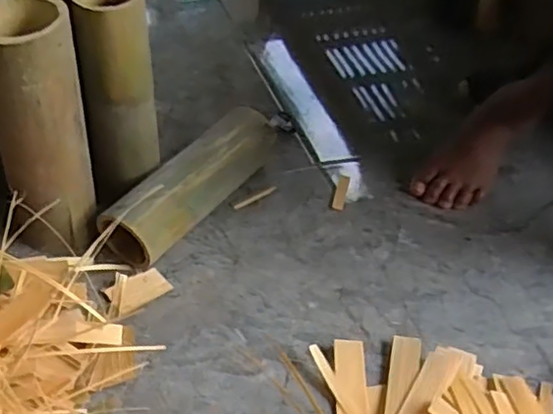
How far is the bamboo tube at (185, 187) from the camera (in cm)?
81.2
